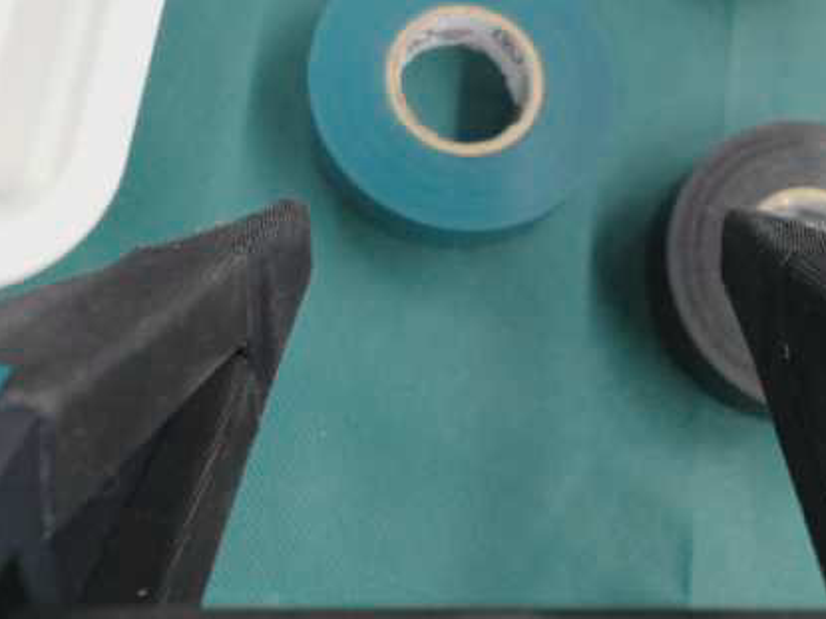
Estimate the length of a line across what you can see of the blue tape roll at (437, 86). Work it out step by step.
Actual span ≈ 7.1 cm
Edges: (309, 86), (612, 86)
Span in the image = 612 - 309 = 303 px
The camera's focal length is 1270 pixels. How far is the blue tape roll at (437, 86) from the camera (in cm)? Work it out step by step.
Distance = focal length · actual span / span in the image = 1270 · 7.1 / 303 = 29.8 cm
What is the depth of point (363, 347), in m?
0.288
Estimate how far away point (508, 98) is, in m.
0.312
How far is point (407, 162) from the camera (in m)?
0.285
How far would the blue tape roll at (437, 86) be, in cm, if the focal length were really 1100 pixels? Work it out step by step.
Distance = focal length · actual span / span in the image = 1100 · 7.1 / 303 = 25.8 cm
